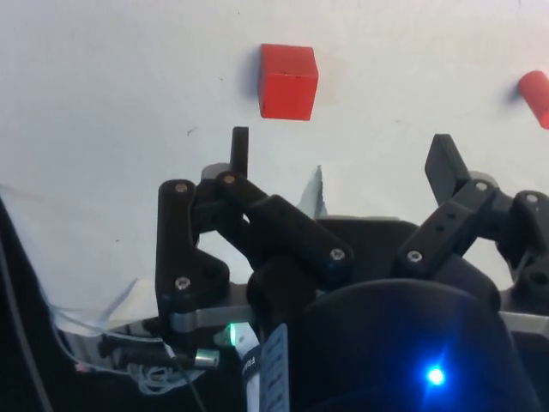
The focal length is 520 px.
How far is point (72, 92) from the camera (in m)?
0.517
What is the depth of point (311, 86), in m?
0.473
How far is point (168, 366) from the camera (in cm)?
89.9
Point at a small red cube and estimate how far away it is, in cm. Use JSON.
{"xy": [288, 75], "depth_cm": 46.5}
